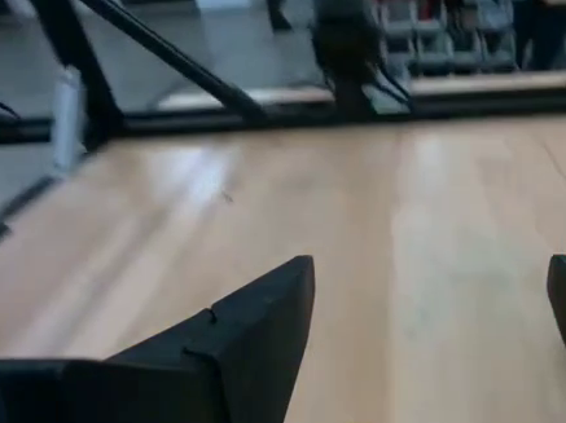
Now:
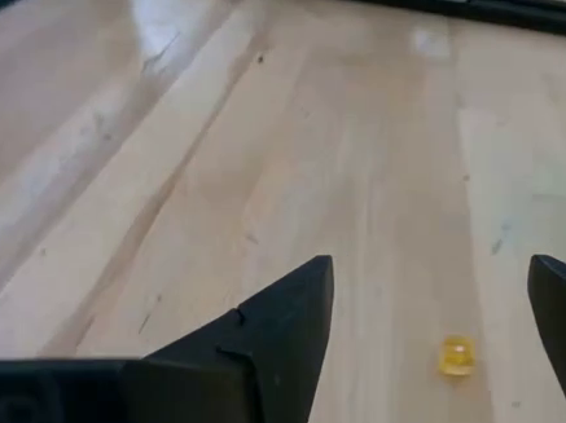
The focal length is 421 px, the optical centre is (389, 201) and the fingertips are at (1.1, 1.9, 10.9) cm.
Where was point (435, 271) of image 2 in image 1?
[352, 362]
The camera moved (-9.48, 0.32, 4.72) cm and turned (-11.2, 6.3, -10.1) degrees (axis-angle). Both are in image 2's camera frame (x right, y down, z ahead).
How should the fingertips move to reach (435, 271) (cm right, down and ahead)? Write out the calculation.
Same point in image 1: (352, 362)
Lens distortion: small
Corrected for the turn = (352, 362) rotated by (11.2, -6.3, 10.1) degrees = (288, 263)
Shift in x = 288 - 435 = -147 px
Pixels from centre = 288 - 389 = -101 px
Depth = (focal length * move right - pixels from centre * move ahead) / shift = (421 * (-9.48) - (-101) * 4.72) / (-147) = (-3991.08 - (-476.72)) / (-147) = -3514.36 / (-147) = 23.9 cm
Right of the camera = (x - centre x) * depth / focal length = (435 - 389) * 23.9 / 421 = 2.6 cm
Down from the camera = (y - centre y) * depth / focal length = (271 - 201) * 23.9 / 421 = 4.0 cm
Offset = (right, down, depth) - fingertips = (2.6, 4.0, 23.9) - (1.1, 1.9, 10.9) = (1.5, 2.1, 13.0) cm
Would the fingertips close on that exact spot? no
